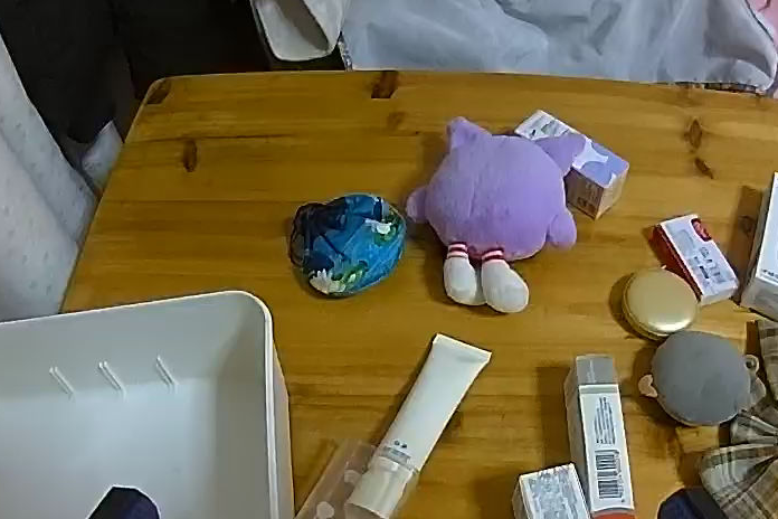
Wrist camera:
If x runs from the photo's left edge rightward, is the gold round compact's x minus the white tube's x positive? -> Yes.
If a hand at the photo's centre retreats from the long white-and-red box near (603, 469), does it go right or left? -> Left.
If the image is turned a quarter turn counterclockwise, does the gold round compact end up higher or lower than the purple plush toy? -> Higher.
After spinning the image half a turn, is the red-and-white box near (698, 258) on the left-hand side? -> Yes.
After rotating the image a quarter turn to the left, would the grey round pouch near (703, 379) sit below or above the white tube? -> Above.
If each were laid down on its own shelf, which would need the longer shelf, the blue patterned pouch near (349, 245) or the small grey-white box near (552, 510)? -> The blue patterned pouch.
